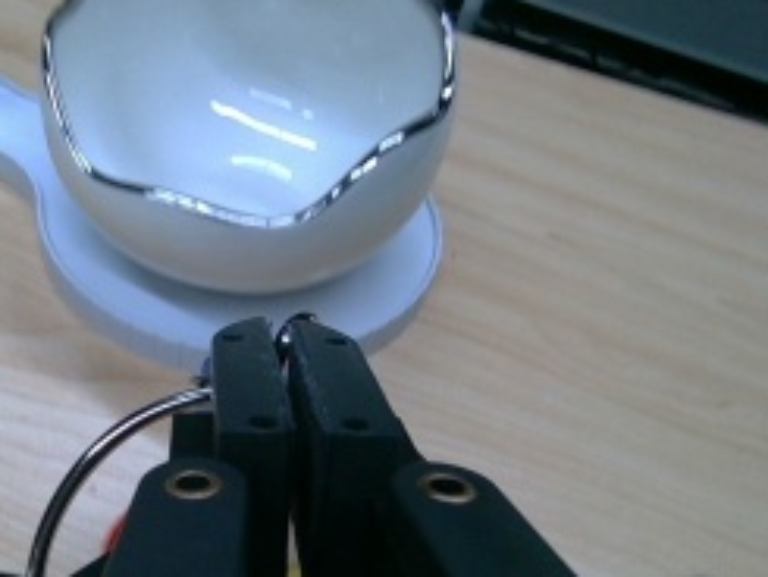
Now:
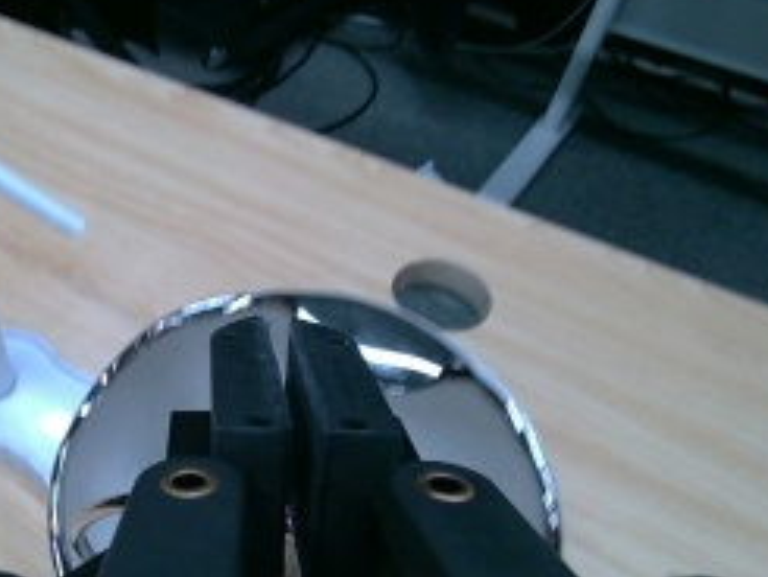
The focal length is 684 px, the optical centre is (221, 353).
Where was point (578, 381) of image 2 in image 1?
[468, 123]
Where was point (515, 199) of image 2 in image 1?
hidden
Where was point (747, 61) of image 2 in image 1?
[608, 18]
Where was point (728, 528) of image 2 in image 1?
[587, 209]
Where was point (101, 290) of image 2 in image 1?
hidden
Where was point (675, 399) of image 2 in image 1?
[545, 135]
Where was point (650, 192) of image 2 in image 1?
hidden
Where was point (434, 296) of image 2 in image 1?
hidden
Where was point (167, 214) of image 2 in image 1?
hidden
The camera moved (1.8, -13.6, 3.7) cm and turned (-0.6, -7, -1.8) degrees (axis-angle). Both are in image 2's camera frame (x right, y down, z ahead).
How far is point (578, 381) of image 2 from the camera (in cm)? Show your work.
Match in image 1: (468, 123)
Lens distortion: small
Without the rotation = (468, 123) rotated by (0.6, 7, 1.8) degrees = (576, 112)
Parallax in y = 112 − 381 = -269 px
Pixels from centre = 112 − 353 = -241 px
Depth = (focal length × move down − pixels from centre × move ahead) / parallax = (684 × (-13.6) − (-241) × 3.7) / (-269) = (-9302.4 − (-891.7)) / (-269) = -8410.7 / (-269) = 31.3 cm
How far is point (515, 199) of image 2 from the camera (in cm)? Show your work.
Match in image 1: hidden, so can't triangulate
Depth ≈ 134.1 cm
